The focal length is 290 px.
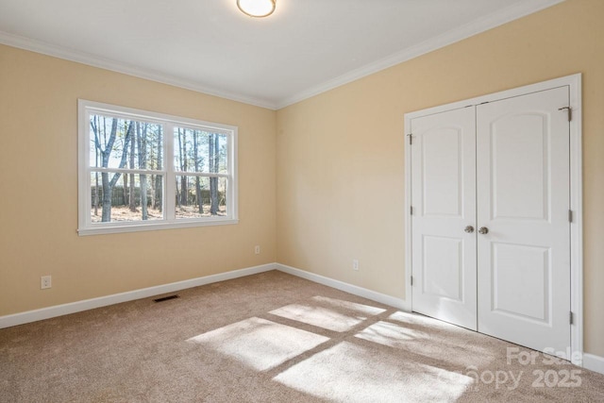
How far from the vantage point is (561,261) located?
2236 millimetres

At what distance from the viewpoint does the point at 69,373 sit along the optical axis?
2.10 metres

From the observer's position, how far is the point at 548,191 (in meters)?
2.28

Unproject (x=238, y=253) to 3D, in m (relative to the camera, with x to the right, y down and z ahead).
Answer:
(-1.00, 0.82, 4.59)

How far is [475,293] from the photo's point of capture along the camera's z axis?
271cm

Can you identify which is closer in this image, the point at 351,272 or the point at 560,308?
the point at 560,308

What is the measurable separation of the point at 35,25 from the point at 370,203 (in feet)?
12.3

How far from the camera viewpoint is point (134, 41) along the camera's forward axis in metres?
2.94

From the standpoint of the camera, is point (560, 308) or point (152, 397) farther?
point (560, 308)

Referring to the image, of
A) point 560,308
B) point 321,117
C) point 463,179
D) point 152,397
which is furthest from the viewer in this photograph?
point 321,117

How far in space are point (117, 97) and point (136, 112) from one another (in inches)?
9.5

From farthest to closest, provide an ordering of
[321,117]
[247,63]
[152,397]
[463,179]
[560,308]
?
[321,117]
[247,63]
[463,179]
[560,308]
[152,397]

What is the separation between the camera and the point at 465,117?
2744mm

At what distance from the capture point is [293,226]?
4723 millimetres

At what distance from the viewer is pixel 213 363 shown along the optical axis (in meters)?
2.21

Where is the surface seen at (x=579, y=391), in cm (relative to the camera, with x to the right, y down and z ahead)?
(179, 122, 188)

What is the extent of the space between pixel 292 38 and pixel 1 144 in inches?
118

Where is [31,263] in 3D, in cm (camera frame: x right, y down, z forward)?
(-274, 63, 296)

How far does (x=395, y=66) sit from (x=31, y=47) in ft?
12.4

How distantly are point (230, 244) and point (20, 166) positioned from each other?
255 cm

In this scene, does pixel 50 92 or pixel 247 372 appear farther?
pixel 50 92

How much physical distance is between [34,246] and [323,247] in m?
3.29

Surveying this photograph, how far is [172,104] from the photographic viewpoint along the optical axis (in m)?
3.90
